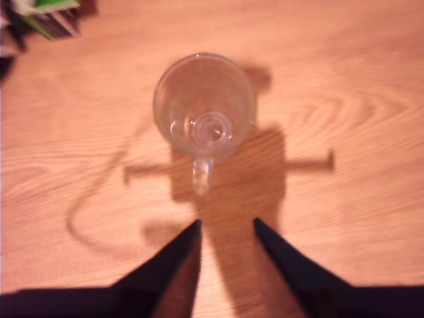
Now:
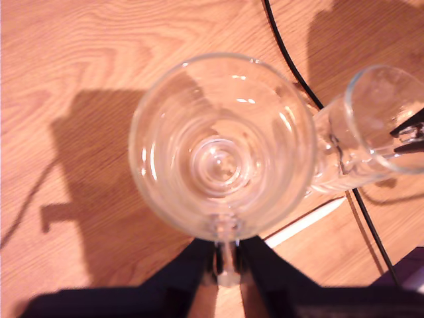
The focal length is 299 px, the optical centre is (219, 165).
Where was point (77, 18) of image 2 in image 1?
[319, 67]
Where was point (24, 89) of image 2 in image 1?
[261, 116]
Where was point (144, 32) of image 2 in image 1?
[372, 92]
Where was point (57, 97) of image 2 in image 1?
[284, 130]
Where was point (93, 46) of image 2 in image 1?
[325, 94]
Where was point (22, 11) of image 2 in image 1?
[278, 50]
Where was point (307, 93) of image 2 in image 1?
out of view
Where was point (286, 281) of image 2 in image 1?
on the gripper
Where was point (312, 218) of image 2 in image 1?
out of view
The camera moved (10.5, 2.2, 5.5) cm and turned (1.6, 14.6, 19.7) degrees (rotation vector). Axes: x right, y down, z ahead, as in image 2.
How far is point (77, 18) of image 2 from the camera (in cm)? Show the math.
Match in image 1: (319, 67)
Lens distortion: small
Without the rotation = (319, 67) rotated by (-1.6, -14.6, -19.7) degrees = (205, 65)
Disparity in x = 205 - 77 = 128 px
Pixels from centre = 205 - 219 = -14 px
Depth = (focal length * move right - pixels from centre * move ahead) / disparity = (299 * 10.5 - (-14) * 5.5) / 128 = (3139.5 - (-77)) / 128 = 3216.5 / 128 = 25.1 cm
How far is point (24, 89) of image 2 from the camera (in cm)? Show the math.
Match in image 1: (261, 116)
Lens distortion: small
Without the rotation = (261, 116) rotated by (-1.6, -14.6, -19.7) degrees = (168, 126)
Disparity in x = 168 - 24 = 144 px
Pixels from centre = 168 - 219 = -51 px
Depth = (focal length * move right - pixels from centre * move ahead) / disparity = (299 * 10.5 - (-51) * 5.5) / 144 = (3139.5 - (-280.5)) / 144 = 3420 / 144 = 23.8 cm
